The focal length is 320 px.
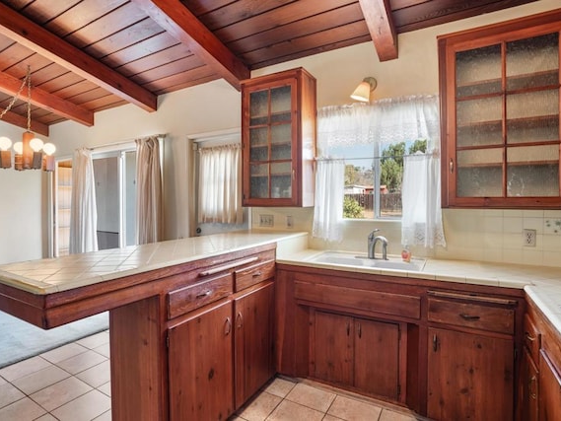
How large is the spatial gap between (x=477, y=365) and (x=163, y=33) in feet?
10.7

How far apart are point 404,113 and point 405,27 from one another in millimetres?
636

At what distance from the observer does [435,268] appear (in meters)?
2.03

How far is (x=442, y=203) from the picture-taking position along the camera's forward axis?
2049 millimetres

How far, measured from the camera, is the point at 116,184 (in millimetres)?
4500

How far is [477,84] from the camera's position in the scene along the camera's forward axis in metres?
1.96

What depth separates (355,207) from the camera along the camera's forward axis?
275cm

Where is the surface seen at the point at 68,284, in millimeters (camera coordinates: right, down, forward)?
(-741, 258, 1116)

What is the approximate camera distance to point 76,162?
4.76 metres

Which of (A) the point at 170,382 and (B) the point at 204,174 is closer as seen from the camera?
(A) the point at 170,382

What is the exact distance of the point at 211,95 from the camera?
3462mm

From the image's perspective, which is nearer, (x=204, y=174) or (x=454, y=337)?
(x=454, y=337)

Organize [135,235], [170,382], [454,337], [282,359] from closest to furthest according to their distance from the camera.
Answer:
1. [170,382]
2. [454,337]
3. [282,359]
4. [135,235]

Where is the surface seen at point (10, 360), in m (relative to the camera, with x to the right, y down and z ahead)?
(-2.21, 1.22, 2.60)

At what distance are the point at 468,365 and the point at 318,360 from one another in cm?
92

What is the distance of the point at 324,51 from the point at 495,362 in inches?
98.2

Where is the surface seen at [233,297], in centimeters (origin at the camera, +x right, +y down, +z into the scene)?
(-28, 52, 193)

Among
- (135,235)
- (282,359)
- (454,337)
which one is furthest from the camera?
(135,235)

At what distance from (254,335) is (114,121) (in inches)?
143

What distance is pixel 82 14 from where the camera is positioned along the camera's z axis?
2.58m

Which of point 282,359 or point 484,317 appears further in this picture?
point 282,359

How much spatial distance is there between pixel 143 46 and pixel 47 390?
287 centimetres

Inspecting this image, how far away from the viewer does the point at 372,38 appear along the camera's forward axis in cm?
240
